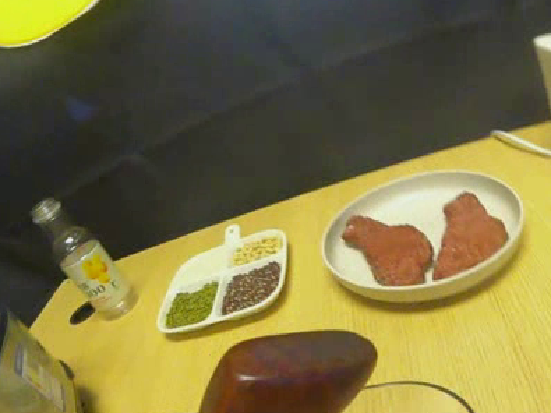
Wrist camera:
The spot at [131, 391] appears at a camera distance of 40.6 centimeters.
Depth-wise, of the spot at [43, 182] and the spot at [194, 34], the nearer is the spot at [194, 34].
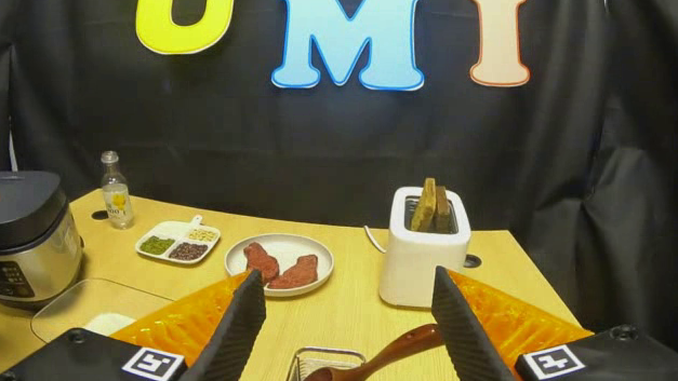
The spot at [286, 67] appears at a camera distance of 78.8 centimeters.
